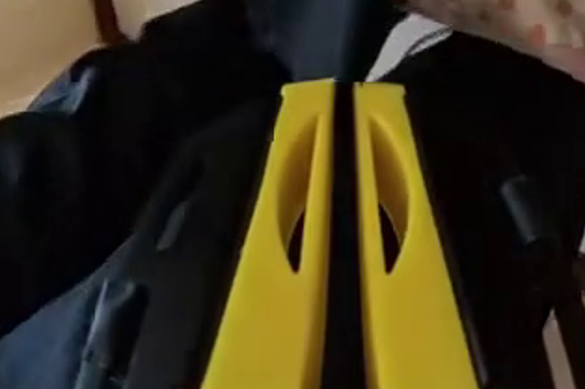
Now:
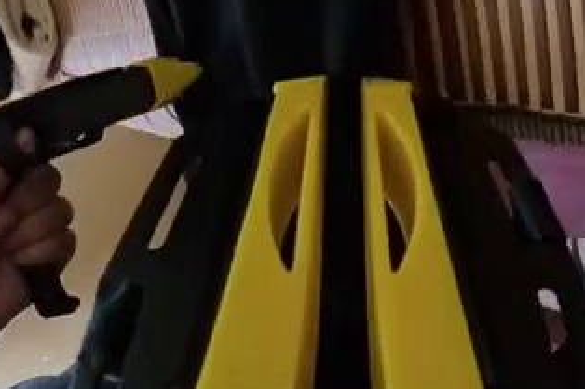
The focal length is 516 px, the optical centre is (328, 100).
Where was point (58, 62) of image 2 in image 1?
out of view
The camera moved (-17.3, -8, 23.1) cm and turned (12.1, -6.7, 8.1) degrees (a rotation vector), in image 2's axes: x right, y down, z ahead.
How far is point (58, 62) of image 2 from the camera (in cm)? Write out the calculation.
Same point in image 1: out of view, so can't triangulate
Estimated depth ≈ 67.2 cm
